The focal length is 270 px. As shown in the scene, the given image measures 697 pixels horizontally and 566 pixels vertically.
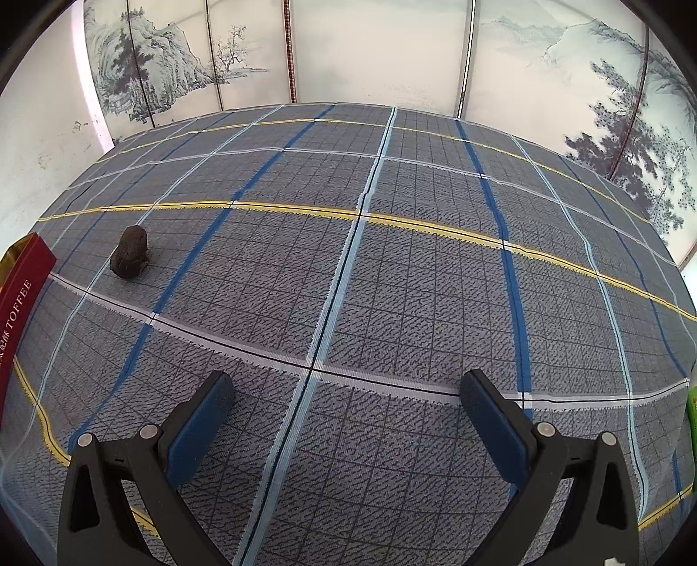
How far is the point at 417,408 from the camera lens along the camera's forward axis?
105 millimetres

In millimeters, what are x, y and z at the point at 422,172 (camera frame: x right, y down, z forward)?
(70, -115, 224)

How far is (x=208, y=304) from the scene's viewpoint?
138 millimetres

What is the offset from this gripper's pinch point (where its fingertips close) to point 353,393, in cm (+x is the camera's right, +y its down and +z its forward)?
(0.2, 0.6, -1.9)

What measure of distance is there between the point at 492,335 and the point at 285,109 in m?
0.466

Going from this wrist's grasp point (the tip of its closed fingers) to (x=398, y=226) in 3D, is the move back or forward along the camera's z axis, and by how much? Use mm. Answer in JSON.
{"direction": "forward", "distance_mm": 45}

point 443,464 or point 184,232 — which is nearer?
point 443,464

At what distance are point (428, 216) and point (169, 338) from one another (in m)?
0.186

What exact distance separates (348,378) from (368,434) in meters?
0.027

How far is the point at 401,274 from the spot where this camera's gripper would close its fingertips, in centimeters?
6.1

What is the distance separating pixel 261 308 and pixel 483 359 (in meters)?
0.117

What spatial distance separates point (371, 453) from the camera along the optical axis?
3.72 inches

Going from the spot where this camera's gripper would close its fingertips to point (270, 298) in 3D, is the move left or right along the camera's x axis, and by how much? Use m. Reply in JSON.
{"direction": "left", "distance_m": 0.042}

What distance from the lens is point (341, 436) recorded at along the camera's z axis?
0.323ft

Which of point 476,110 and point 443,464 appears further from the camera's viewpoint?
point 476,110

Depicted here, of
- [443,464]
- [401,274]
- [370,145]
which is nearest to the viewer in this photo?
[443,464]

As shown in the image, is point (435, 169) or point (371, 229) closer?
point (371, 229)

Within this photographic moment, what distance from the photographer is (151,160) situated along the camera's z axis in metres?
0.295

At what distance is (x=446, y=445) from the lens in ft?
0.310

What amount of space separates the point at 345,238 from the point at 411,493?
145 millimetres

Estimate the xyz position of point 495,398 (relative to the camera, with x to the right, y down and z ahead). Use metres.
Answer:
(0.053, 0.037, 0.080)

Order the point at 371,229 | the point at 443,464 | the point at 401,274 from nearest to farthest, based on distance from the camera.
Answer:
the point at 443,464, the point at 401,274, the point at 371,229

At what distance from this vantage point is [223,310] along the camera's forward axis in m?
0.136

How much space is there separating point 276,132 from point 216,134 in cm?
11.6

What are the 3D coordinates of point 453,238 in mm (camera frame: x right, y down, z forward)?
(71, -39, 169)

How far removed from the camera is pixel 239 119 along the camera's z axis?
36.1 centimetres

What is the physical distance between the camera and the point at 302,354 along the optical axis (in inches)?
4.76
